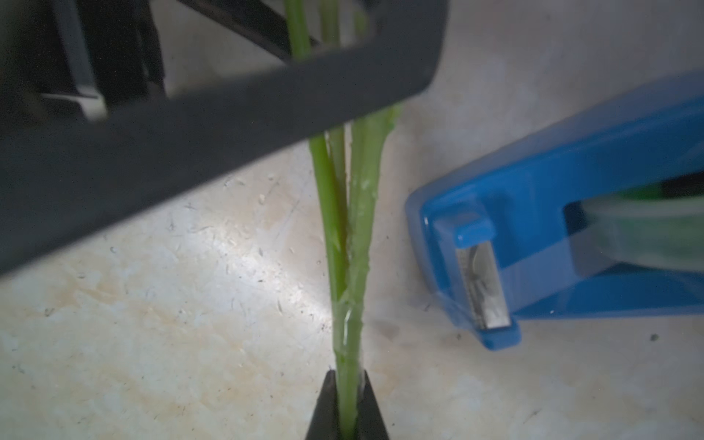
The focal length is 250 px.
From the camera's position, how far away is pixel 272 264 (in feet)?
0.39

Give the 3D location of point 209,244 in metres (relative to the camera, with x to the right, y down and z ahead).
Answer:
(-0.068, 0.008, 0.120)

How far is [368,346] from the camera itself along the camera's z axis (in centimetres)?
12.1

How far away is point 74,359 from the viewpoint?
0.483 ft

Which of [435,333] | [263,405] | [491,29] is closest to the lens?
[491,29]

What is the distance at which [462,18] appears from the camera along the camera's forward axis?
8.7 cm

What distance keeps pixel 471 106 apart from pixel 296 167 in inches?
2.87

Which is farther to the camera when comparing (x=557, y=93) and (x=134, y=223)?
(x=134, y=223)

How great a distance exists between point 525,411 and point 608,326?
0.05m

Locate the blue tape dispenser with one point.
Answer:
(553, 235)

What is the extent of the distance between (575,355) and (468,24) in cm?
13.7

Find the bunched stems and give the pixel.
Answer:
(345,248)

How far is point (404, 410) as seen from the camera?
127 millimetres

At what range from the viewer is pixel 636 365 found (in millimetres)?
108

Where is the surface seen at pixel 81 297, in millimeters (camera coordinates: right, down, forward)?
(-148, 36, 136)

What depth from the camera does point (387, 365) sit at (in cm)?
12.3

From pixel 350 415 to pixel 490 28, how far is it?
0.13 metres

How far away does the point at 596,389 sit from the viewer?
11.3cm

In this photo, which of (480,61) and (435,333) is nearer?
(480,61)
